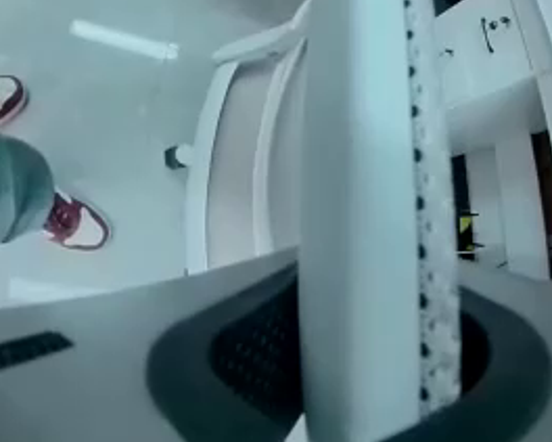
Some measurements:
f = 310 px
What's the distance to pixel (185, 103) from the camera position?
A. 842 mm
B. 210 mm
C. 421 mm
A. 842 mm
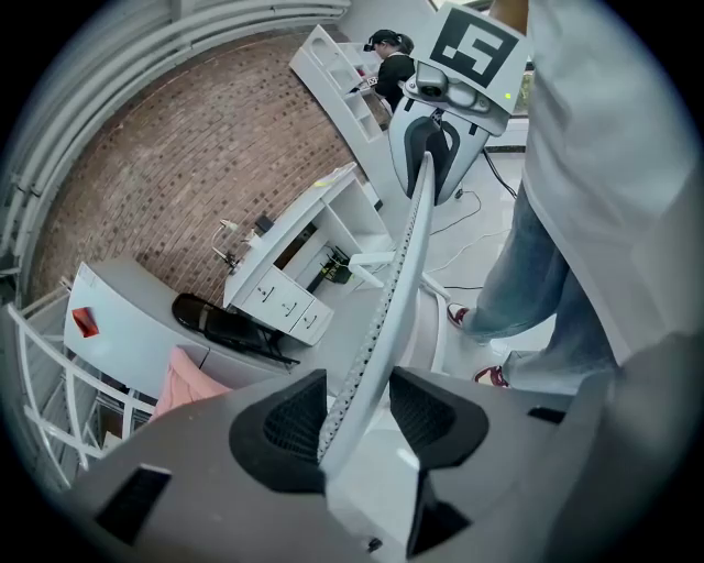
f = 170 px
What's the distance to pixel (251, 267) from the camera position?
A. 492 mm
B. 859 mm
B. 859 mm
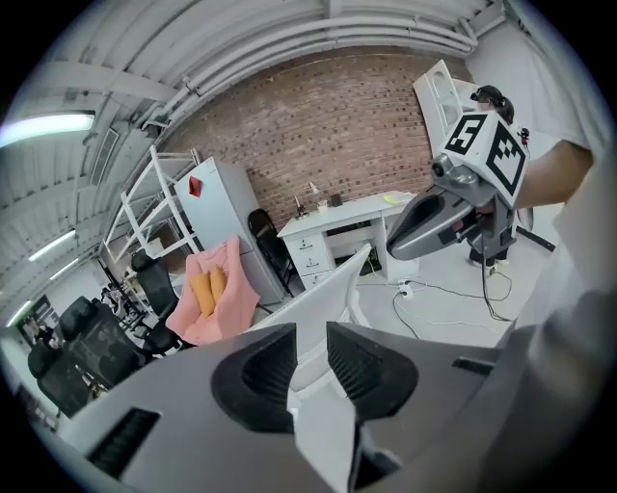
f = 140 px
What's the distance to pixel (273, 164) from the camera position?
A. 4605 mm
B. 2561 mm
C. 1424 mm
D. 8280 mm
C. 1424 mm
